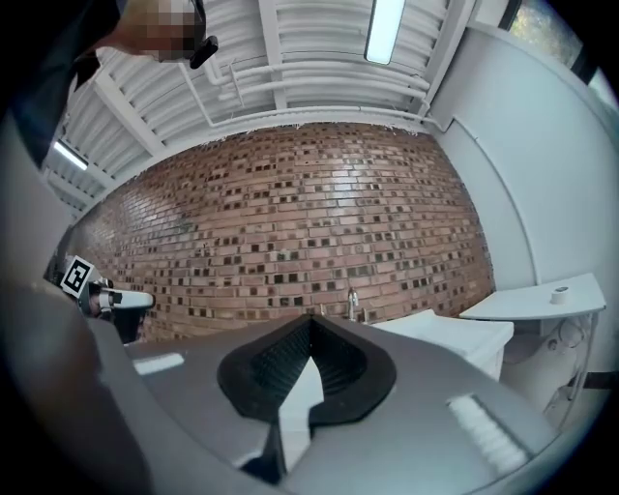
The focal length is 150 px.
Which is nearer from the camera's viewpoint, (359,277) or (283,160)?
(359,277)

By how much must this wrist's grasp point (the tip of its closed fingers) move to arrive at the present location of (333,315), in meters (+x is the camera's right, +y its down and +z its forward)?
(0.112, 0.317, 0.596)

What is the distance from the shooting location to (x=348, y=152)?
1.015 m

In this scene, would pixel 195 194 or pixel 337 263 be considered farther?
pixel 195 194

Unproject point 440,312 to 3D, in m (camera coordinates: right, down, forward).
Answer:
(0.793, 0.429, 0.684)

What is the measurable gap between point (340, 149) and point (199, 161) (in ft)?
4.099

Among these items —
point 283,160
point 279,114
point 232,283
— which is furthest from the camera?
point 279,114

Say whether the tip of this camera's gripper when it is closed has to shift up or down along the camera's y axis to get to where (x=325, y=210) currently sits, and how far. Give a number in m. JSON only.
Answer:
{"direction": "up", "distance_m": 0.257}

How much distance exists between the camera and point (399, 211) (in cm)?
87.0

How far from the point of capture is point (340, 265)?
0.776m

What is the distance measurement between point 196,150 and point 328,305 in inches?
71.25

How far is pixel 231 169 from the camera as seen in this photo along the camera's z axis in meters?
0.976

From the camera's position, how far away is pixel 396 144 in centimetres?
106.6

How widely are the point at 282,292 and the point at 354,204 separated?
670 millimetres

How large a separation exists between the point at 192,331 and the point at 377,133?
2090mm

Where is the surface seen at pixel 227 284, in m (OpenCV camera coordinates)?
(-0.481, 0.232, 0.741)

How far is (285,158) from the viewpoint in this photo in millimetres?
997

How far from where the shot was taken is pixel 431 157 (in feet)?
3.423

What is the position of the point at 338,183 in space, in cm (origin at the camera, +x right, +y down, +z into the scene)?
(17.5, -40.6, 92.6)

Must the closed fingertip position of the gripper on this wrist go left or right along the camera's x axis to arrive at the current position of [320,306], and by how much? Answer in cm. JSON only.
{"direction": "right", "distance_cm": 4.7}

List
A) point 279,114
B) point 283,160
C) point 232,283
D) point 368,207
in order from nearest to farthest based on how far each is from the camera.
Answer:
point 232,283
point 368,207
point 283,160
point 279,114

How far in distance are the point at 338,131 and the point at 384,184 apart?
0.670m

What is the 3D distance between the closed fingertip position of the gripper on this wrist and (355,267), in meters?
0.711

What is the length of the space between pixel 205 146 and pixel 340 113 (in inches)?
53.99

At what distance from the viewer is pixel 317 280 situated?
75.4 cm

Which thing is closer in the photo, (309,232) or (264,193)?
(309,232)

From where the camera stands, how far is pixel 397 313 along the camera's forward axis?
698mm
